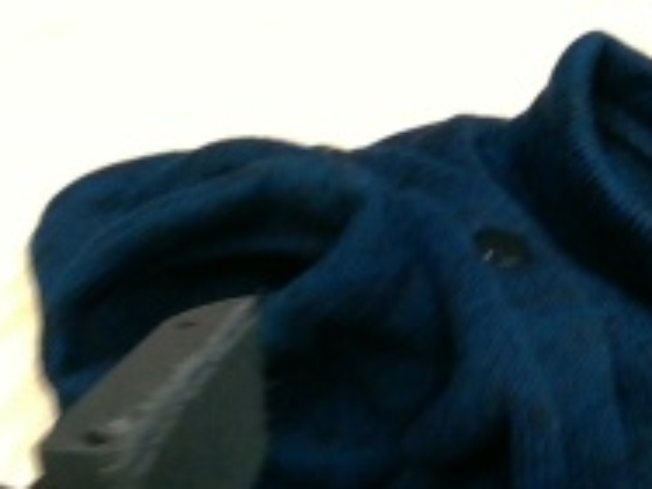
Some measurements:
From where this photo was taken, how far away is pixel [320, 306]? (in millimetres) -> 154 mm
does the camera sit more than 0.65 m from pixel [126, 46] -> no
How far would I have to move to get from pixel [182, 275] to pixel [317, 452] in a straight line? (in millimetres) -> 55 mm
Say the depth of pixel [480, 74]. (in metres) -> 0.290 m
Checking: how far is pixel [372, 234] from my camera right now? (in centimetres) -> 16.1 cm
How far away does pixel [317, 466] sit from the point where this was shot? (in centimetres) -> 15.1 cm
